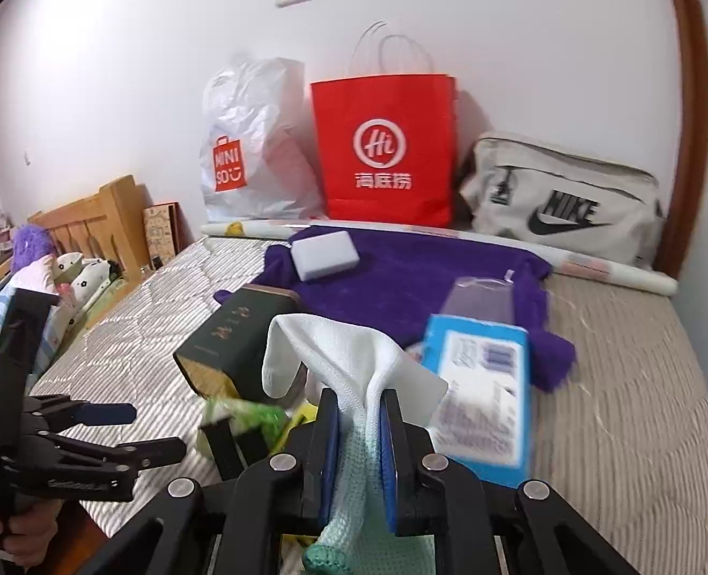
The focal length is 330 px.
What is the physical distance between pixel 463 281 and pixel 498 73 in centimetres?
40.7

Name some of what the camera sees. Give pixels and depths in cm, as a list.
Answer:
- wooden headboard (95,218): 95.9 cm
- blue wipes pack (481,395): 20.9 cm

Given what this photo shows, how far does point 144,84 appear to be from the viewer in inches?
27.20

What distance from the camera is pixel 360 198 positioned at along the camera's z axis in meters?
0.576

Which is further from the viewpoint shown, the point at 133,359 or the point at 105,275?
the point at 105,275

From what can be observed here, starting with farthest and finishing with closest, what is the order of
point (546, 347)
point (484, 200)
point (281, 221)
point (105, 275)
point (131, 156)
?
point (105, 275) > point (131, 156) > point (281, 221) > point (484, 200) > point (546, 347)

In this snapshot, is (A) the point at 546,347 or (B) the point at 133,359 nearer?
(A) the point at 546,347

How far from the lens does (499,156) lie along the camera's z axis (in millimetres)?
463

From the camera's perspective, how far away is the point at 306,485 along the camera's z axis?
67 mm

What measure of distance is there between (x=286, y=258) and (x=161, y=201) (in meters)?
0.730

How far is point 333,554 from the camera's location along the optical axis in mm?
60

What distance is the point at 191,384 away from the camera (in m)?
0.294

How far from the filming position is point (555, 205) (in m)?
0.421

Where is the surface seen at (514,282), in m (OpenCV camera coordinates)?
(0.208, -0.009, 0.394)

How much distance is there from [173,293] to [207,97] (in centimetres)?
38.9

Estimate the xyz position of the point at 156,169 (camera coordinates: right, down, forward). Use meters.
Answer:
(-0.607, -0.378, 0.843)

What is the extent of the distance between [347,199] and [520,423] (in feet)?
1.607

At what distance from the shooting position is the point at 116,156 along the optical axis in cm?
86.6
